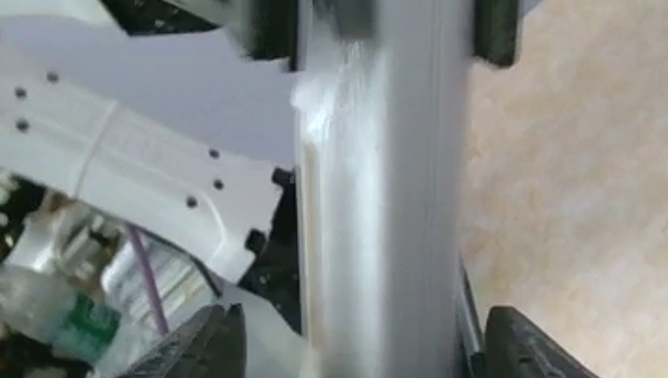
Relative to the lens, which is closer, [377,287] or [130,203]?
[377,287]

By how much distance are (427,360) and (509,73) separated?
22.68 inches

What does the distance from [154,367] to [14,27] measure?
27.86 inches

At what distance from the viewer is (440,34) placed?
0.336 ft

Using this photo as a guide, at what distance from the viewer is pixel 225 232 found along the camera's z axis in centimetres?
47.2

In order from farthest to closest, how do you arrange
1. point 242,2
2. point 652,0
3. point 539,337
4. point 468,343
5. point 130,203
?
1. point 652,0
2. point 468,343
3. point 130,203
4. point 539,337
5. point 242,2

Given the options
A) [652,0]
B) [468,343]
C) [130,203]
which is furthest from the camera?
[652,0]

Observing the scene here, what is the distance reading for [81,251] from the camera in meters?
1.378

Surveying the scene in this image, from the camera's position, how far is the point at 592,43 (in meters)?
0.599

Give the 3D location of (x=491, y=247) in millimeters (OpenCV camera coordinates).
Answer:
(112, 42, 566)

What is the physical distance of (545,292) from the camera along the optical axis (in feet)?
1.633

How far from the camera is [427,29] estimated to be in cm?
10.2

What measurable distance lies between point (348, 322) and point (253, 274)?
368 millimetres

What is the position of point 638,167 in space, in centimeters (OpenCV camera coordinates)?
(18.9, -1.3, 49.1)

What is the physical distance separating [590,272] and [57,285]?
1.918 feet

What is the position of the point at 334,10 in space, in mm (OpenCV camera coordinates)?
(0, -23, 105)

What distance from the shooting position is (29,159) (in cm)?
45.7

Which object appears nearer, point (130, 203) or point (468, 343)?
point (130, 203)

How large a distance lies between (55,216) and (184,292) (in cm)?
64.0

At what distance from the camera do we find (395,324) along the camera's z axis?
0.117 metres

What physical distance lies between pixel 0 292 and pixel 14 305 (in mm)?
18

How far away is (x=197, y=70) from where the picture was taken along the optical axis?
78.3cm
